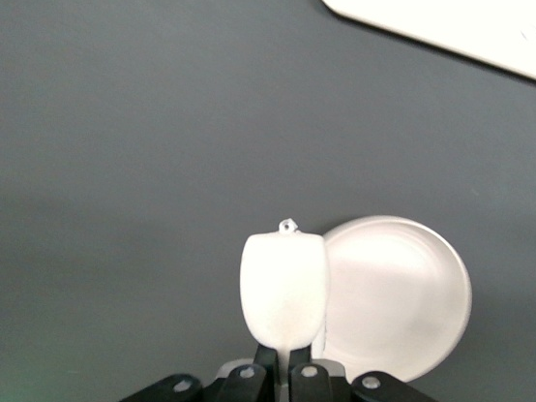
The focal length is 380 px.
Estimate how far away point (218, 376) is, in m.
0.128
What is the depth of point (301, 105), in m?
0.375
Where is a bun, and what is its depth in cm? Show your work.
Location: (283, 288)
Edges: (240, 290), (326, 290)
Span in pixels = 326 - 240 = 86 px
Real span ≈ 3.3 cm
Depth = focal length * real span / span in pixels = 380 * 3.3 / 86 = 14.6 cm
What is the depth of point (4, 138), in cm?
36.4
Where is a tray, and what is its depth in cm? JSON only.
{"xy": [464, 22], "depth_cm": 36.1}
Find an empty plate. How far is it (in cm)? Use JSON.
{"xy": [406, 293], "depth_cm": 42.2}
